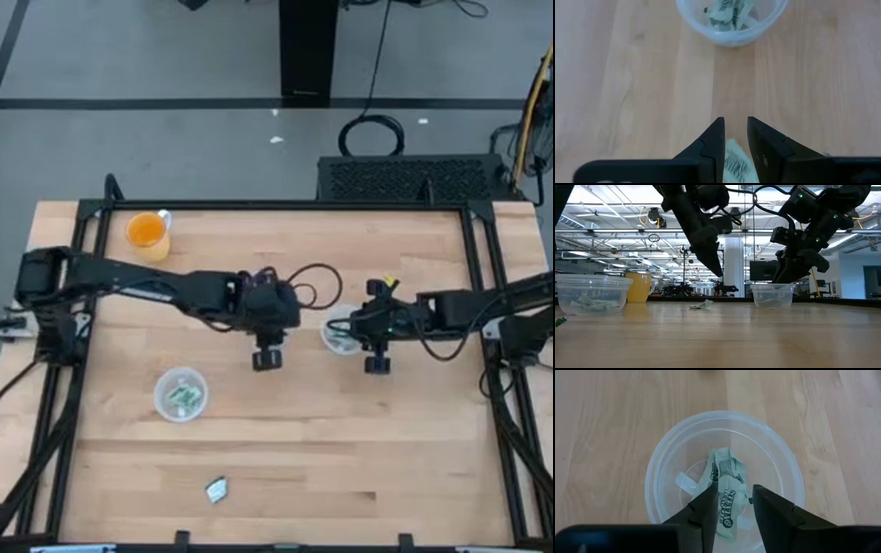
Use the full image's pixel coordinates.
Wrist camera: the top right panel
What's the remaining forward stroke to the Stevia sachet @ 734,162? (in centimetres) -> 3.7 centimeters.
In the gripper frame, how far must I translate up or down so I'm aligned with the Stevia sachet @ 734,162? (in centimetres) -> 6.8 centimeters down.
